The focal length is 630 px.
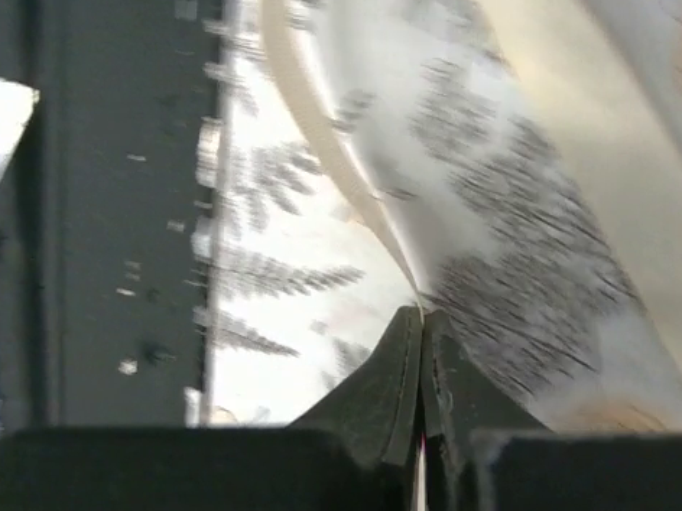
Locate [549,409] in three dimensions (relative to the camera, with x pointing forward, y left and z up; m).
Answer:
(0.154, -0.053, -0.039)

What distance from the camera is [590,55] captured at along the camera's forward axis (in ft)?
0.429

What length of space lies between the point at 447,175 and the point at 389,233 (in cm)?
2.0

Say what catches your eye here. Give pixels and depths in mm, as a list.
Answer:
- ribbon [632,195]: 136 mm

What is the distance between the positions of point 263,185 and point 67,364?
3.04 inches

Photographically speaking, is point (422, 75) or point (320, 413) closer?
point (320, 413)

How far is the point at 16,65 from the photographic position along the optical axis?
6.42 inches

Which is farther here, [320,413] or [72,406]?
[72,406]

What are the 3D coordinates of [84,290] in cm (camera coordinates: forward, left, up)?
(17.5, 6.7, -0.9)

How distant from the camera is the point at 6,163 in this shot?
17.0cm

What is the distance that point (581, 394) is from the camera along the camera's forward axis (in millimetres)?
151

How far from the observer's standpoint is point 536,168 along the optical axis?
0.458ft

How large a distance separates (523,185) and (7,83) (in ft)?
0.422

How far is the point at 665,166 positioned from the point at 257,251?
0.100m

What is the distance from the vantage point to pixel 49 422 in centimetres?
18.9

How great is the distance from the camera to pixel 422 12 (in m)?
0.137

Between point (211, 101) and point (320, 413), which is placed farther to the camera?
point (211, 101)

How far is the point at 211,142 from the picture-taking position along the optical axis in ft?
0.513
